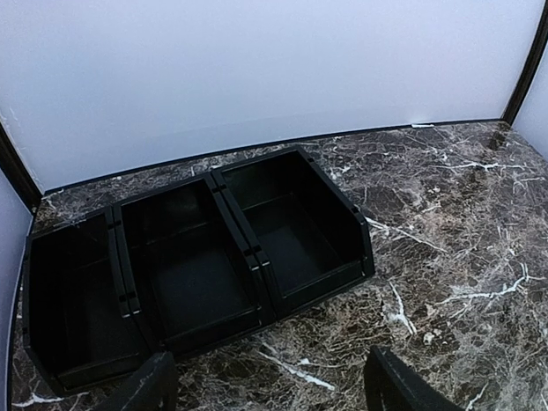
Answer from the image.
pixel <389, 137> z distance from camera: 54 cm
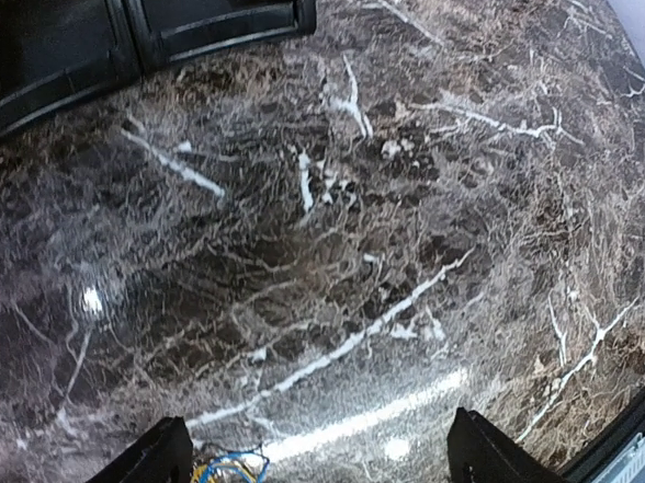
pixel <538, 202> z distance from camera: 30 cm
